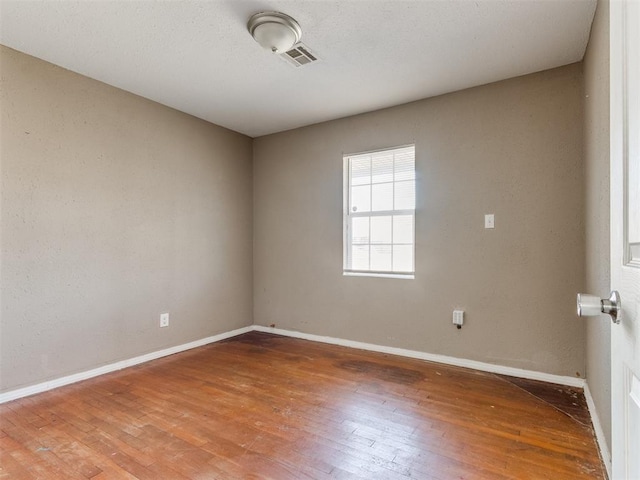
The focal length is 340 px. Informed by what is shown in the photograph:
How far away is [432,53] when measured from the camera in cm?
243

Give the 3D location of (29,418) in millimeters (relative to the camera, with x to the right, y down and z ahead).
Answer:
(-1792, 1101, 2086)

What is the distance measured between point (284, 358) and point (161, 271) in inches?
57.8

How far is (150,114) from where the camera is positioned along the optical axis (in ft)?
10.6

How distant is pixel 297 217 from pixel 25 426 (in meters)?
2.85

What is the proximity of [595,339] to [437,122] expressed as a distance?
2086 millimetres

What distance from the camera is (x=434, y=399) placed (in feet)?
7.63

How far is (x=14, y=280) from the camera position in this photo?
7.77ft

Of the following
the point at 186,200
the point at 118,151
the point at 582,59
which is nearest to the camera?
the point at 582,59

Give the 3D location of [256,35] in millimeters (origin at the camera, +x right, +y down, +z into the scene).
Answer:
(-400, -1287, 2129)

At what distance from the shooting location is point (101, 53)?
2439 mm

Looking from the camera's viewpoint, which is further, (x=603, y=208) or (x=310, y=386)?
(x=310, y=386)

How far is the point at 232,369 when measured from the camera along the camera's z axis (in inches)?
115

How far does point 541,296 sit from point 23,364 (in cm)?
389

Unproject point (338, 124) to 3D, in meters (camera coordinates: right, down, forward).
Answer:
(0.20, -1.27, 3.73)

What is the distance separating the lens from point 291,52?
2.40 metres

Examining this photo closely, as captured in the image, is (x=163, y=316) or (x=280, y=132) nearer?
(x=163, y=316)

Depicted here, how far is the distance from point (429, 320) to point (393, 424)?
4.34 ft

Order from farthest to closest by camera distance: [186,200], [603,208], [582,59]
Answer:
[186,200] → [582,59] → [603,208]

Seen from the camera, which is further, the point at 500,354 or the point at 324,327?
the point at 324,327

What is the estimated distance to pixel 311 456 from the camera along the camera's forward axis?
66.9 inches

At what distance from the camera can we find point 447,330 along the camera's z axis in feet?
10.0

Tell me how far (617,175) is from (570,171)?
2217 millimetres
